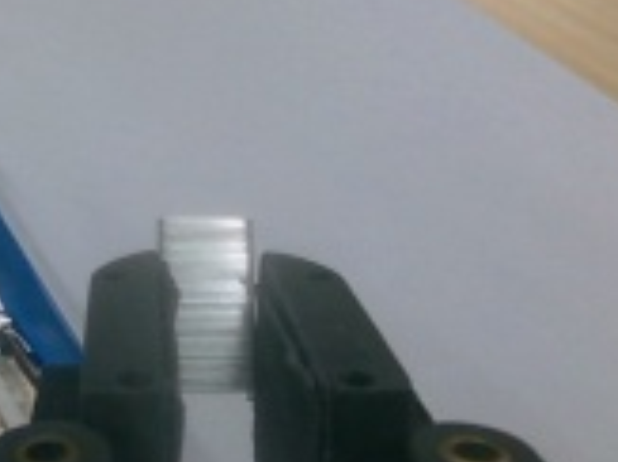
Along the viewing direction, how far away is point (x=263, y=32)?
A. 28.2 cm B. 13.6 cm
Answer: A
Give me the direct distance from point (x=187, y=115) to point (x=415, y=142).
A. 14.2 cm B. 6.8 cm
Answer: B
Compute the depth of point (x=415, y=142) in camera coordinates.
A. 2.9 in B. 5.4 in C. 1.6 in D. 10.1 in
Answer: D
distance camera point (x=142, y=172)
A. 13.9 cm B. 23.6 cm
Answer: B
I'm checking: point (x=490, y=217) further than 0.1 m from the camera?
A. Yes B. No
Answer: A
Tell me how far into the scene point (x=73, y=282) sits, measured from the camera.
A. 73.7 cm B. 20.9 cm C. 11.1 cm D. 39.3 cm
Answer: B
